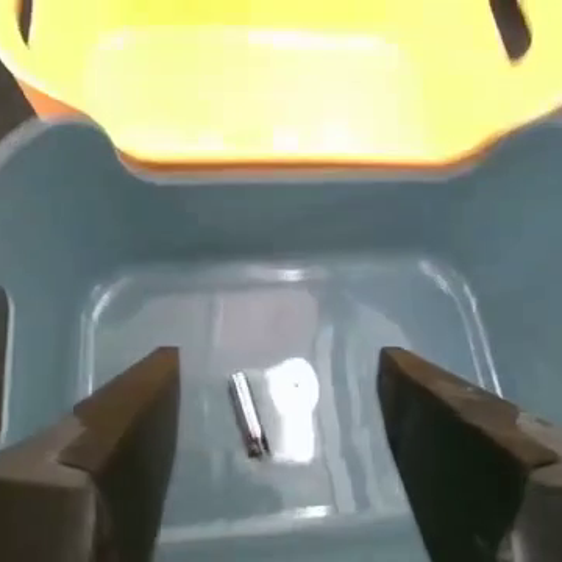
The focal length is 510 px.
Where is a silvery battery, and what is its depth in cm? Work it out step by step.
Location: (247, 414)
Opposite edges: (234, 374), (260, 457)
Apparent size = √((260 − 234)² + (457 − 374)²) = 87 px
Physical size ≈ 4.6 cm
Depth = focal length × physical size / apparent size = 510 × 4.6 / 87 = 27.0 cm
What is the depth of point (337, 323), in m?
0.297
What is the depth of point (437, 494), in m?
0.080
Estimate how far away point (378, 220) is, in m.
0.281
